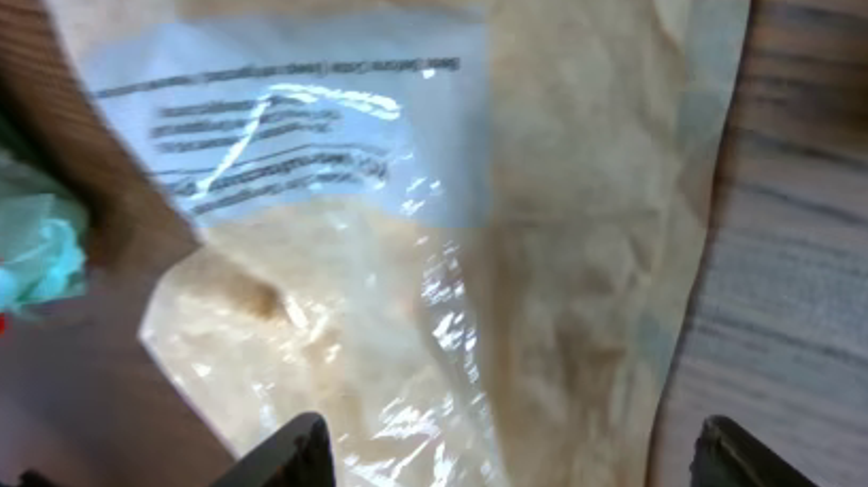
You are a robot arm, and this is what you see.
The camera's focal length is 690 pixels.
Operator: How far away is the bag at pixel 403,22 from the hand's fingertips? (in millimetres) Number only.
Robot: 67
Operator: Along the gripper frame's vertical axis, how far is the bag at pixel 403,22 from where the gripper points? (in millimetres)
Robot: up: 51
